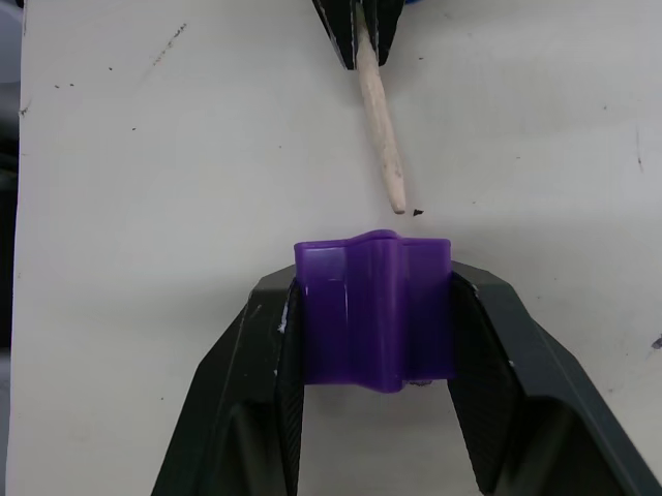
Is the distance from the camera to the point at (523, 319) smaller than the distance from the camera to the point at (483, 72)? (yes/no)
yes
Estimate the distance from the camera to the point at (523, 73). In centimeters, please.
10.9 cm
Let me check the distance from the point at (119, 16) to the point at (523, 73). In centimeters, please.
11.7 cm
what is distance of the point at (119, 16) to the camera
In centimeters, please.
11.8 cm
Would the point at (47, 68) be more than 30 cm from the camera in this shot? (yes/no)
no
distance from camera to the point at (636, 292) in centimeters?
9.8 cm
